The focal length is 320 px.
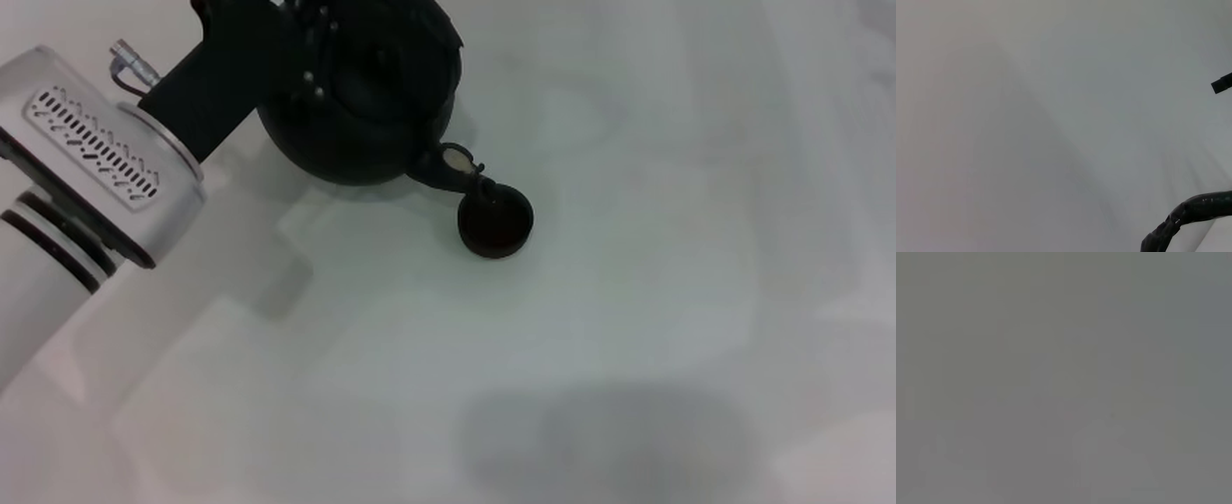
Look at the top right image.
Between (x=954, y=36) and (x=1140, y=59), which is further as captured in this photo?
(x=1140, y=59)

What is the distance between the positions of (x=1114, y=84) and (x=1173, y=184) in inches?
6.98

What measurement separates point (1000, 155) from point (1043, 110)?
0.277 ft

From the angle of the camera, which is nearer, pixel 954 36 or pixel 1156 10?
pixel 954 36

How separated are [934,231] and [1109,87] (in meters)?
0.292

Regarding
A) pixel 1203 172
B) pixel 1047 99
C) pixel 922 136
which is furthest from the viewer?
pixel 1203 172

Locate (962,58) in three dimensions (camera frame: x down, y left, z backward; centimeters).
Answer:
(-8.3, 11.6, -38.4)

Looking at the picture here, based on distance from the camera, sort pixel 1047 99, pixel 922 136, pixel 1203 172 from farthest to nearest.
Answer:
1. pixel 1203 172
2. pixel 1047 99
3. pixel 922 136

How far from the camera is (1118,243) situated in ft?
1.418

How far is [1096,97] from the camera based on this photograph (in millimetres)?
454

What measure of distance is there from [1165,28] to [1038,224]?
0.366m

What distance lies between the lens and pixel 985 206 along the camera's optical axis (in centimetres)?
35.3

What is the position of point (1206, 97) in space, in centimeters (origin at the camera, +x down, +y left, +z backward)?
(-5.1, -24.2, -53.6)

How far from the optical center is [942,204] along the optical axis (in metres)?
0.336

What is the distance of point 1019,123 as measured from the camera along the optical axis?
1.306 feet

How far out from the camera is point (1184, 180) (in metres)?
0.499

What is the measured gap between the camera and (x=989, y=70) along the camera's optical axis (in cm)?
39.5

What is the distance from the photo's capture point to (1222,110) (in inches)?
21.54

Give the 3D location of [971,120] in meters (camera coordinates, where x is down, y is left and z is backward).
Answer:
(-0.008, 0.103, -0.371)

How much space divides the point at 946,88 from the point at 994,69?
6.3 centimetres

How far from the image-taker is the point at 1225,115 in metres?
0.548
